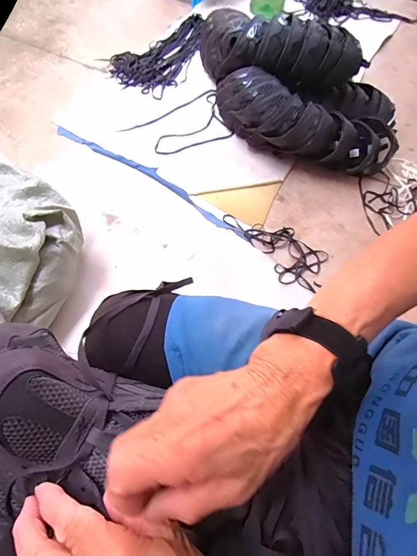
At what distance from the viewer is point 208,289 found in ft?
2.997

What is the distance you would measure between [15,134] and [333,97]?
106.8cm

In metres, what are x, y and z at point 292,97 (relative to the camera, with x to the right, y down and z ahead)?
(0.247, -0.533, 1.024)

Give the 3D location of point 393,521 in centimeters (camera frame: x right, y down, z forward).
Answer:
(12.3, 16.2, 23.1)

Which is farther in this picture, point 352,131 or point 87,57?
point 87,57

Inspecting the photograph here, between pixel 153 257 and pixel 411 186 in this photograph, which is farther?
pixel 411 186

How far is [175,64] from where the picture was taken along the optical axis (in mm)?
1386

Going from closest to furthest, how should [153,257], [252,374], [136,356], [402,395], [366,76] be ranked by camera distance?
1. [252,374]
2. [402,395]
3. [136,356]
4. [153,257]
5. [366,76]

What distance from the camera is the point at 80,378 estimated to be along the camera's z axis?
281 mm

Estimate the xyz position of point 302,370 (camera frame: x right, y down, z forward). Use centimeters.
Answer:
(5.8, 5.7, 21.6)

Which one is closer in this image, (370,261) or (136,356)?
(370,261)

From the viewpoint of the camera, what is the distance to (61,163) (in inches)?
42.34

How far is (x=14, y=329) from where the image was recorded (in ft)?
0.983

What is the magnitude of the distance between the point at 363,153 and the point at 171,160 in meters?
0.641

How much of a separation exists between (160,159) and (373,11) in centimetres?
170.6

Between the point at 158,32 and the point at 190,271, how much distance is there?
4.232ft

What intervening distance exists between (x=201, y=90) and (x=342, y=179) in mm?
638

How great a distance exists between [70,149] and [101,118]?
17.7 centimetres

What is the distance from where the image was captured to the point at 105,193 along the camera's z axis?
1018mm

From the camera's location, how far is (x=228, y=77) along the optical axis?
1.091m

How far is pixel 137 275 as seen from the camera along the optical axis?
2.955ft

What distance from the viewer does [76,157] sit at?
1093mm

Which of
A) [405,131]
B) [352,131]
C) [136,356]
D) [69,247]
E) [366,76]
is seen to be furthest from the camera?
[366,76]
